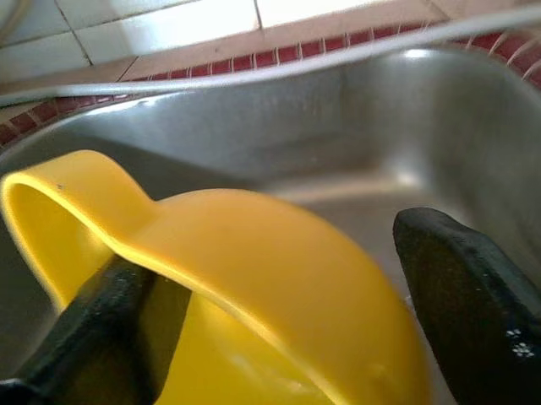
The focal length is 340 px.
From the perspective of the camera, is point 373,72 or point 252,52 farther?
point 252,52

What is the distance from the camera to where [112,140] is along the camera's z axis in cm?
30.2

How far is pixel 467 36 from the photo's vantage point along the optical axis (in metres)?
0.22

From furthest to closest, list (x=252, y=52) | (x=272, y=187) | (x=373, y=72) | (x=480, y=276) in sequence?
(x=272, y=187) > (x=252, y=52) > (x=373, y=72) > (x=480, y=276)

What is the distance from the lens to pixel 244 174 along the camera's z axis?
32.7 cm

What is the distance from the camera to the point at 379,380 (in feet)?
0.20

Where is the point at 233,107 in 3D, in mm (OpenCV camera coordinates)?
(-29, -74, 279)

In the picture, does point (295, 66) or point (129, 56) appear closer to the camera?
point (295, 66)

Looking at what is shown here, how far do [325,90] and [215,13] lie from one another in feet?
0.45

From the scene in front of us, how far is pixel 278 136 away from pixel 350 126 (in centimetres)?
6.1

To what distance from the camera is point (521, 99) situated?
0.18 meters

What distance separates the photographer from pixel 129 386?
0.06 meters

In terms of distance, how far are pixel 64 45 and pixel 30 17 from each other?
1.27 inches

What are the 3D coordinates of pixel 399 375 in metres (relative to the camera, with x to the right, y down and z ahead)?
(0.024, 0.033, 0.063)

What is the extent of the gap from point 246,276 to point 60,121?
30.3cm

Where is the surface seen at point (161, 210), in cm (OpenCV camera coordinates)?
(-2.4, 0.3, 7.6)

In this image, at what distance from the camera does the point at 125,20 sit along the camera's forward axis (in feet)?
1.05

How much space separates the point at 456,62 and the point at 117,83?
26.1cm

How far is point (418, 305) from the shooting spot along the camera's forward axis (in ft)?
0.28

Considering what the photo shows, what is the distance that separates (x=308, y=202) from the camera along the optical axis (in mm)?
336

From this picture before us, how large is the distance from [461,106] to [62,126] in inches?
12.36

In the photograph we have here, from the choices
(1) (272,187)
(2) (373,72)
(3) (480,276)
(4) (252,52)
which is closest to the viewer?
(3) (480,276)

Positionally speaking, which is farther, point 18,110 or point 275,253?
point 18,110
